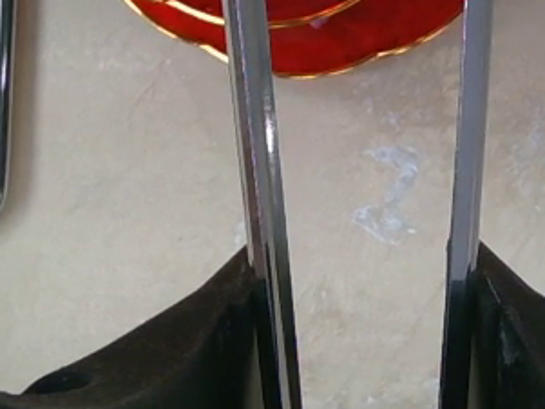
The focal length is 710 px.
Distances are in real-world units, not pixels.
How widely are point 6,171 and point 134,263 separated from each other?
0.09 m

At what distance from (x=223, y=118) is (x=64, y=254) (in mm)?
127

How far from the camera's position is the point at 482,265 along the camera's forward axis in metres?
0.12

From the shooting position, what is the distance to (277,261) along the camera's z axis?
0.13 metres

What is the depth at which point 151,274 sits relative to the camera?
44.0 cm

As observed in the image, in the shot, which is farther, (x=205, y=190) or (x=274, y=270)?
(x=205, y=190)

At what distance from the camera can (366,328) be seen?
16.83 inches

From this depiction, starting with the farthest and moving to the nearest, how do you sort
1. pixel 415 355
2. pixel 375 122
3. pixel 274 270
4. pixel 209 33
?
pixel 415 355 > pixel 375 122 > pixel 209 33 > pixel 274 270

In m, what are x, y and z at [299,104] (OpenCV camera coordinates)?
(0.016, -0.057, 0.405)

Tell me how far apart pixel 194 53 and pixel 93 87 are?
0.204 feet

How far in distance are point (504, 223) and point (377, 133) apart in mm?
91

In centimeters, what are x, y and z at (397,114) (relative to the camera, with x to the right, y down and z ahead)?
(7.1, -5.1, 39.8)

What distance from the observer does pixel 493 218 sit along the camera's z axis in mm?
402

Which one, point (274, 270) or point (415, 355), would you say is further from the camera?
point (415, 355)

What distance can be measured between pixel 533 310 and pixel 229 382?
0.139 ft

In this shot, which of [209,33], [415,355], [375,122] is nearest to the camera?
[209,33]

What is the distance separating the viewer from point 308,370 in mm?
439

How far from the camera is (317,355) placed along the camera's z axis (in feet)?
1.43

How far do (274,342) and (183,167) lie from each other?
0.31m

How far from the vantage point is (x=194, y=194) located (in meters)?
0.42

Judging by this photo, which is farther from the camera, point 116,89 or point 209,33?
point 116,89

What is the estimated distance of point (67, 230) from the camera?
1.448 feet

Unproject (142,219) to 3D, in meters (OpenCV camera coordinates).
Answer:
(-0.075, 0.009, 0.433)
